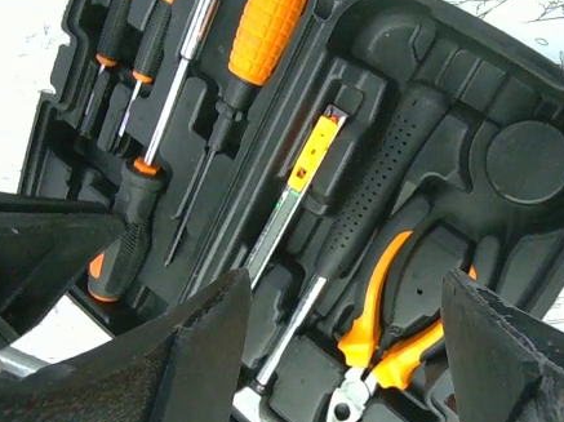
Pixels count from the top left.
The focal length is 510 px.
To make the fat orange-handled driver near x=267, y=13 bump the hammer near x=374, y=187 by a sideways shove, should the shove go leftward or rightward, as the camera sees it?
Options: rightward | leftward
rightward
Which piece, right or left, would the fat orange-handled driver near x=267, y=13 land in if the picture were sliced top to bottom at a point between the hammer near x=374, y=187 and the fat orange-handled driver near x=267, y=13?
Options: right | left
left
